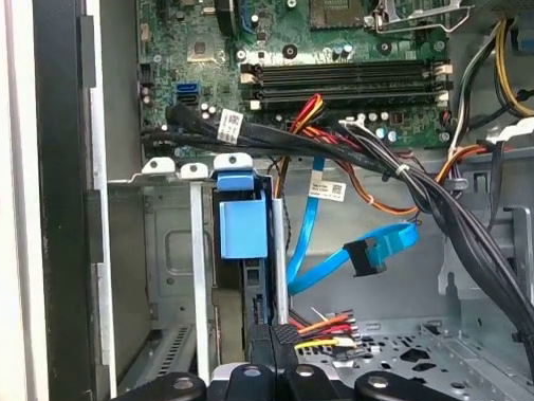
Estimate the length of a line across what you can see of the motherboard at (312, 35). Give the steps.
True size ≈ 24.2 cm
Endpoints: (139, 35), (446, 35)
Size in pixels = 446 - 139 = 307 px
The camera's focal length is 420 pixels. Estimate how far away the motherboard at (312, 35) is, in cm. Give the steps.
Depth = focal length × true size / size in pixels = 420 × 24.2 / 307 = 33.1 cm
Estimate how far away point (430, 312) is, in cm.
34.4
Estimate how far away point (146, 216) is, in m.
0.35
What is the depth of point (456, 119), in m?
0.33
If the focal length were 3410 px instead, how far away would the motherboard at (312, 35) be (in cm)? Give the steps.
Depth = focal length × true size / size in pixels = 3410 × 24.2 / 307 = 268.8 cm
